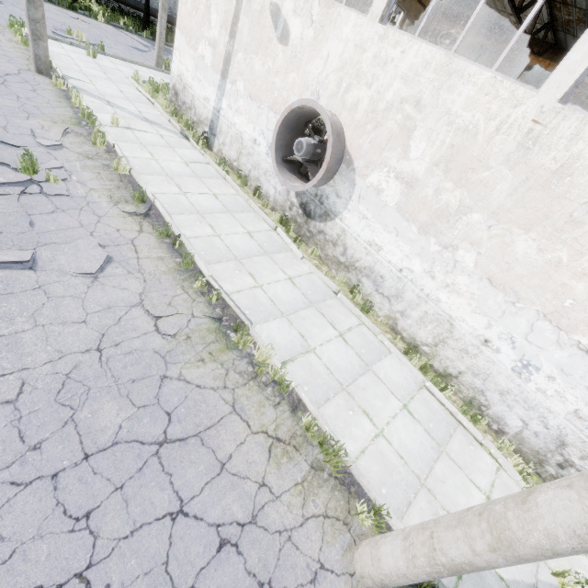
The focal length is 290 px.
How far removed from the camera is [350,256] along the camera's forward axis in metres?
8.28

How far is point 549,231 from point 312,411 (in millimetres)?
5281

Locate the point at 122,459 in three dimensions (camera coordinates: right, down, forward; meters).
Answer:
(-2.13, 2.07, 3.66)

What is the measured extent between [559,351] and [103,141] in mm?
12273

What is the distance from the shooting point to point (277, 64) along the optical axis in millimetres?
8594

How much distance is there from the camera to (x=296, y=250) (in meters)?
8.64

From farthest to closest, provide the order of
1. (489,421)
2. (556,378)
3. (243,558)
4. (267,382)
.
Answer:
(489,421) → (556,378) → (267,382) → (243,558)

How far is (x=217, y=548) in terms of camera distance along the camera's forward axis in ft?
11.2

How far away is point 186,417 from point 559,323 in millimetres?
6691

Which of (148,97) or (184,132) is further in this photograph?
(148,97)

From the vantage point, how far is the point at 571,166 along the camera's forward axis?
489cm

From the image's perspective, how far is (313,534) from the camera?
3.90 metres

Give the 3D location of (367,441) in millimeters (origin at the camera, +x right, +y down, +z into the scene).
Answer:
(1311, 2614, 5211)

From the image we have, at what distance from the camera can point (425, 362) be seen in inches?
284

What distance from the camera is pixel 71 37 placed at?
49.6 ft

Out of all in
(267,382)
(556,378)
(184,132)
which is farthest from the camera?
(184,132)

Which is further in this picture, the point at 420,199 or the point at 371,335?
the point at 371,335

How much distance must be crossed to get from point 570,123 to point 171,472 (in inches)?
314

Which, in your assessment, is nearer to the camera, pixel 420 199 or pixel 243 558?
pixel 243 558

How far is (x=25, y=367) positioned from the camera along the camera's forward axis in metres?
3.96

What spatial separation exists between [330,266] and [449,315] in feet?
10.7

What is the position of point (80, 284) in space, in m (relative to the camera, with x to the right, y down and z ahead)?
(-3.76, -0.17, 5.18)

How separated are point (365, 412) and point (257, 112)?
31.0 feet
